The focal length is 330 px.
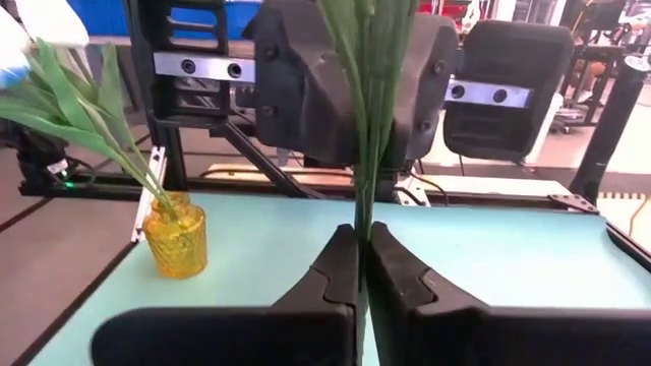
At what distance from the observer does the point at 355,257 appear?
7.9 centimetres

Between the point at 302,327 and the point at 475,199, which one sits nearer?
the point at 302,327

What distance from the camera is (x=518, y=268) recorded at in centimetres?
45.3

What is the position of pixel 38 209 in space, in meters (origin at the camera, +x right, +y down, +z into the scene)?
(-0.507, 0.044, 0.563)

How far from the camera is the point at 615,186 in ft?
7.846

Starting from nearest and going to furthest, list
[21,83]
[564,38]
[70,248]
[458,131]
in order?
[564,38] < [458,131] < [21,83] < [70,248]

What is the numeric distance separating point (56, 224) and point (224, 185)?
10.63 inches

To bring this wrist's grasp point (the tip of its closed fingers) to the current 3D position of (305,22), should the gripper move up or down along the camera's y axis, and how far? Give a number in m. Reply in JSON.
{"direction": "up", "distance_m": 0.080}

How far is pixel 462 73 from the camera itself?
15.7 centimetres

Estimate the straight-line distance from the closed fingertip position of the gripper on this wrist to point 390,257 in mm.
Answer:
30

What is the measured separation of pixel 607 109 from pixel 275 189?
222.3cm

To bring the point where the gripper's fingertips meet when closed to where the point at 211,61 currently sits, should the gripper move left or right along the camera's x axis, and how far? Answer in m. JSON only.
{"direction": "left", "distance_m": 0.063}

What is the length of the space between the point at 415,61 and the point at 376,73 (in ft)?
0.140

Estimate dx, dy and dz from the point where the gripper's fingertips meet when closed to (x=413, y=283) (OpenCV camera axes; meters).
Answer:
(0.007, 0.002, -0.042)

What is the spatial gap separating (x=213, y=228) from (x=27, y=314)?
231mm

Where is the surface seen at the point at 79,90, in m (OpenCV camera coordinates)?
(-0.197, -0.074, 0.256)

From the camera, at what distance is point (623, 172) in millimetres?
2583

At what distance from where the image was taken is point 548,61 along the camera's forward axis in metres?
0.146

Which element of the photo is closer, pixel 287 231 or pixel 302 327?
pixel 302 327

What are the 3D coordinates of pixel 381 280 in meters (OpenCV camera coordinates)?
(0.012, 0.022, 0.075)

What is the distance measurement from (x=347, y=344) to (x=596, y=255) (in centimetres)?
59.4

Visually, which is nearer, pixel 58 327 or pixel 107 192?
pixel 58 327

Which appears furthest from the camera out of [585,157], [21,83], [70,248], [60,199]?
[585,157]

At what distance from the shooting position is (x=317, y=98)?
10.1cm

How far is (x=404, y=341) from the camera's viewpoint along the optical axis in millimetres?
62

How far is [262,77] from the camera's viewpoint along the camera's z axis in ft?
0.435

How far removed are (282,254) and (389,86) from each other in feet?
1.347
